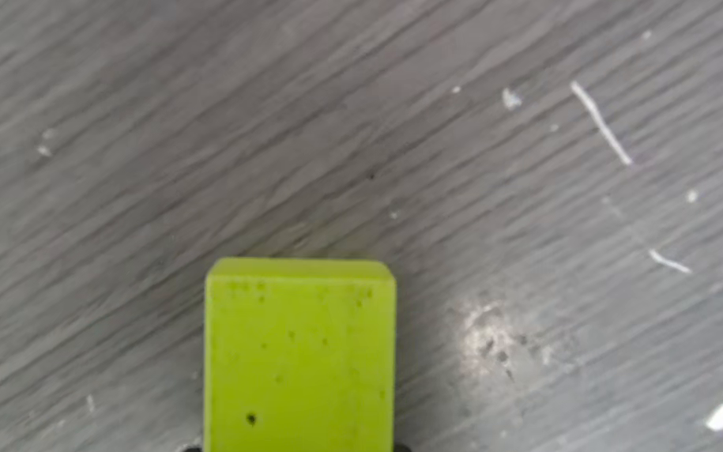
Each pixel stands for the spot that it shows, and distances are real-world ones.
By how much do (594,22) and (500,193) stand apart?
30 mm

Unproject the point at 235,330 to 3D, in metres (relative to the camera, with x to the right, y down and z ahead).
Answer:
(-0.019, 0.014, 0.079)

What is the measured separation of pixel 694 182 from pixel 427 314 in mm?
49

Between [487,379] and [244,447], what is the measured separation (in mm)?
46

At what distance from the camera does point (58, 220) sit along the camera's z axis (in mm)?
91

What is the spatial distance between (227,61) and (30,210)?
1.74 inches

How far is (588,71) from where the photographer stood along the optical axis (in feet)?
0.295

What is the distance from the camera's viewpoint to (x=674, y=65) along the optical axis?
3.56 inches

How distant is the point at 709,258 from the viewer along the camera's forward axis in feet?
0.325

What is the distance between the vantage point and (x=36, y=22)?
82 mm

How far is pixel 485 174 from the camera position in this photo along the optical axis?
0.306 ft

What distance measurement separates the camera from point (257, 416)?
0.082 meters

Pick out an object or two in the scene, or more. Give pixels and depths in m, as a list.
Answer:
- small lime block [299,389]: 0.082 m

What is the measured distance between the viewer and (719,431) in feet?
0.354

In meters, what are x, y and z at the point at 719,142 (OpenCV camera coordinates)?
(0.058, -0.013, 0.094)
